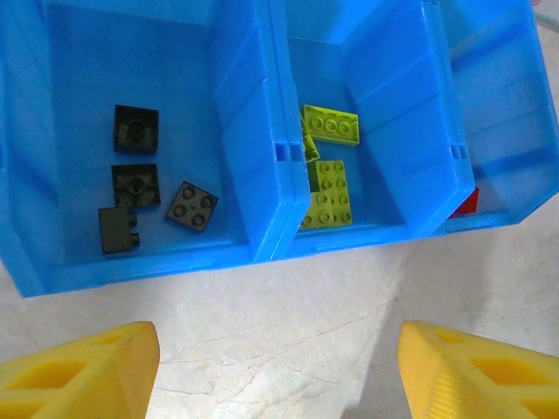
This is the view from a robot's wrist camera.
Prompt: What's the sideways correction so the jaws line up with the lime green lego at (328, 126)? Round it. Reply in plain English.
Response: Roughly 0.06 meters right.

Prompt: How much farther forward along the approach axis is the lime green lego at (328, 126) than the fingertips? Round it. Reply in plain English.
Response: Estimated 0.28 meters.

